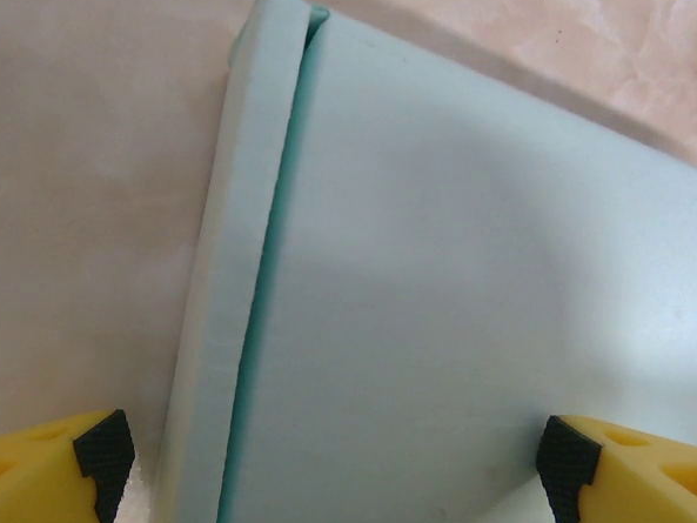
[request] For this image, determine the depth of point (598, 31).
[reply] Somewhere near 14.2 cm.
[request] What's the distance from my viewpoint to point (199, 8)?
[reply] 9.3 cm or so.
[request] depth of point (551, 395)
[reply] 9.8 cm, roughly.
